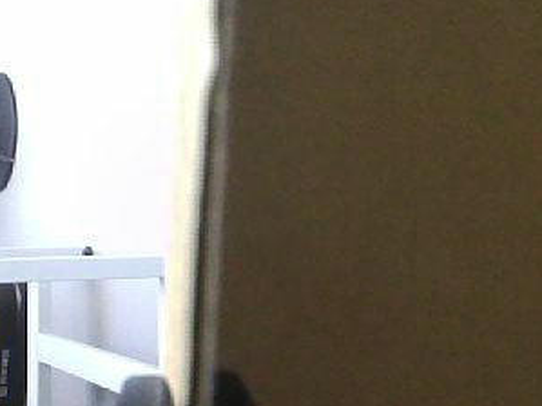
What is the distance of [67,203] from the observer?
2831 mm

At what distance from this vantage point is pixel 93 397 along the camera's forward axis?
2.874m

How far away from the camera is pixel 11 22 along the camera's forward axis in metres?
3.258

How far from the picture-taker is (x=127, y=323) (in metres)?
2.535

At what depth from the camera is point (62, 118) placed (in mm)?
2849

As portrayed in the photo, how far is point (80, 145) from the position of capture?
2737 millimetres

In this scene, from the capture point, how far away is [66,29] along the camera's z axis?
2.815 m

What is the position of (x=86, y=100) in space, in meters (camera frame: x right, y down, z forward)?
(-0.562, -0.313, 2.689)

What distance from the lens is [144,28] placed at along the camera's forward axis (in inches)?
93.04

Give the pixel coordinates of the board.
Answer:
(475, 138)

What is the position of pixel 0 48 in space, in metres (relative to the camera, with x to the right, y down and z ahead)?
(-1.034, -0.597, 3.361)
